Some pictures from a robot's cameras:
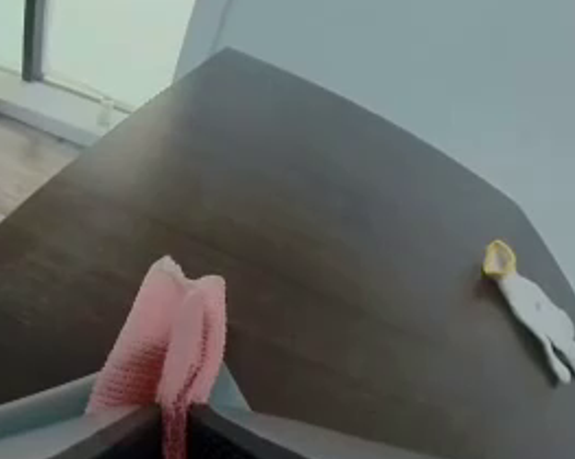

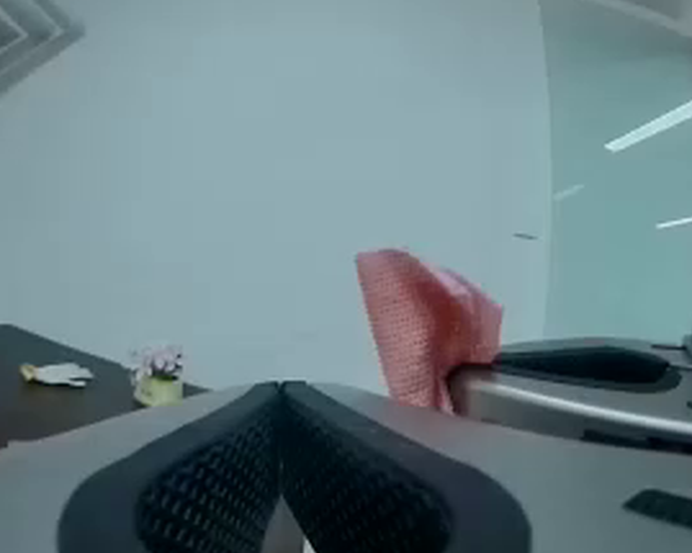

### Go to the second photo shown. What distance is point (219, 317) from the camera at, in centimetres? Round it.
130 cm

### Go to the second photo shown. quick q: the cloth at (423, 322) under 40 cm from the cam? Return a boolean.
True

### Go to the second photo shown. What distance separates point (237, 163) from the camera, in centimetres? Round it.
132 cm

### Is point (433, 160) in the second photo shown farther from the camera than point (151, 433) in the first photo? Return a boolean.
True

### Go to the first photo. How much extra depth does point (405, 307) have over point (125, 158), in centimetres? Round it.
4 cm

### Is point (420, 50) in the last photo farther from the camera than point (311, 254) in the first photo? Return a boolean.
True

